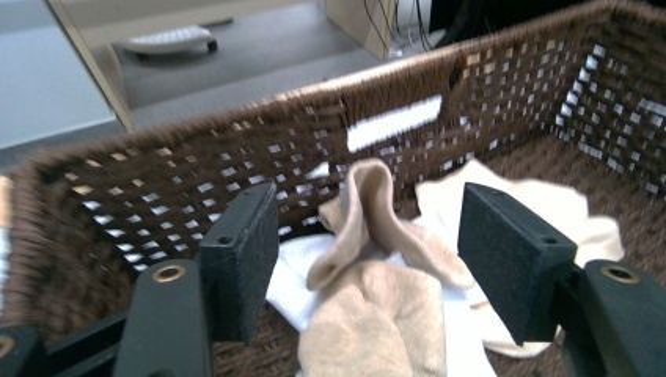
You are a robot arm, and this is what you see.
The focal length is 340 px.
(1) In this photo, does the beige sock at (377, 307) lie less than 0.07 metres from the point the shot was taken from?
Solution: no
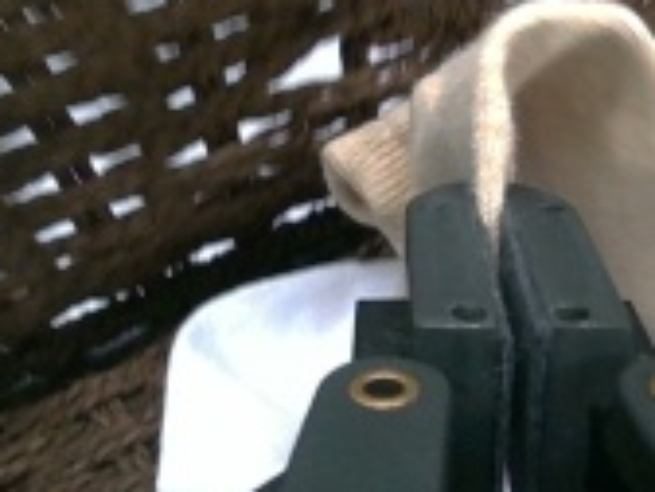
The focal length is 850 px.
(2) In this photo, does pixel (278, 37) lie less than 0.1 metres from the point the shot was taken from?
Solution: no
